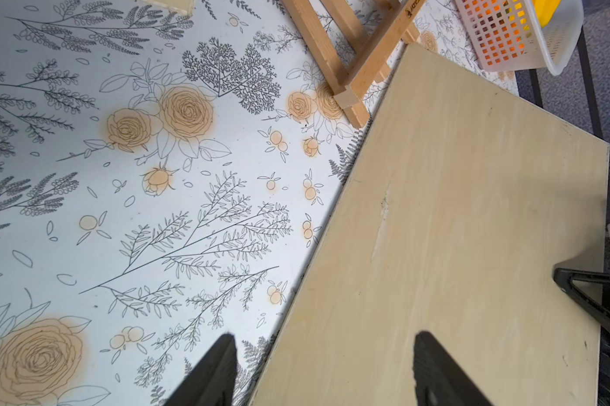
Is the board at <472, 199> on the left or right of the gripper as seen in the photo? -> I'm going with right.
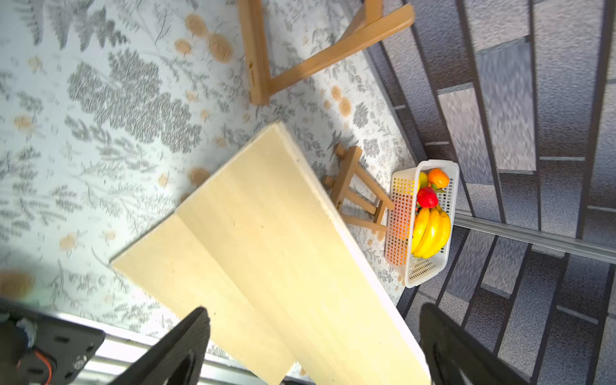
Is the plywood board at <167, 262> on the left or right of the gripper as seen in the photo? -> I'm going with left.
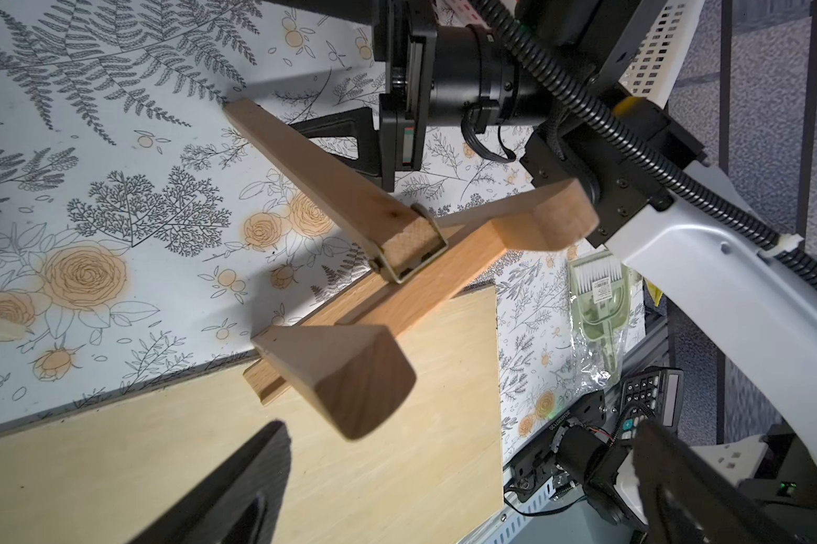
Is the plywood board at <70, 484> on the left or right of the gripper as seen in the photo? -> I'm going with left.
